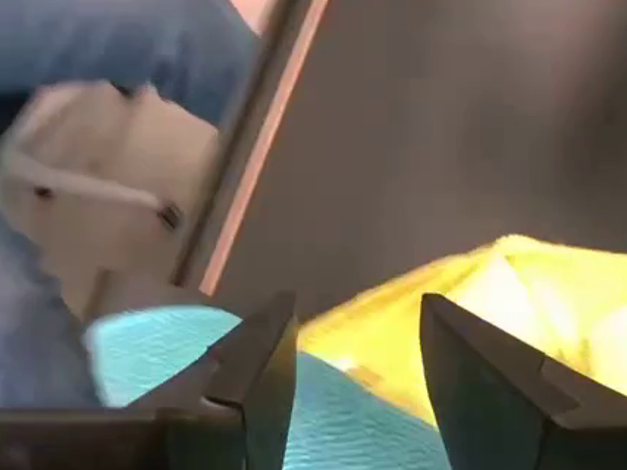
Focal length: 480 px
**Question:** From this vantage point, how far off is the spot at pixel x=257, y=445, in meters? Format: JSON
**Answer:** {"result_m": 0.063}

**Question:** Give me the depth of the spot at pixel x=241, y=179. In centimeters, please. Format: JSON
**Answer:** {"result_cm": 18.2}

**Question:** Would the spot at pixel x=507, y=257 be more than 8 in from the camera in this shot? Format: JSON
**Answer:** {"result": false}

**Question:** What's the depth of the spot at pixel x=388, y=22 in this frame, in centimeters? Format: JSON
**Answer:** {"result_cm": 19.2}

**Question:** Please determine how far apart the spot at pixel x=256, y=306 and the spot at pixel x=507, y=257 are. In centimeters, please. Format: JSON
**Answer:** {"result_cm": 8.4}

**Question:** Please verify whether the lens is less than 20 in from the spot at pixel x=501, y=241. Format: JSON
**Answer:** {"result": true}

